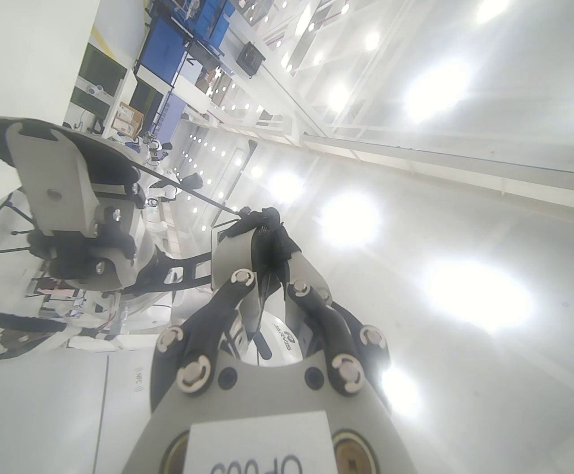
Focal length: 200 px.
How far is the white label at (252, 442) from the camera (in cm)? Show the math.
True size ≈ 3.4 cm
Opposite edges: (188, 442), (331, 442)
Size in pixels = 331 - 188 = 143 px
Depth = focal length * true size / size in pixels = 200 * 3.4 / 143 = 4.8 cm
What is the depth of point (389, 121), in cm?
428.0
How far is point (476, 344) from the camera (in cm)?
291.9
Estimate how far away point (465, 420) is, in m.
2.832
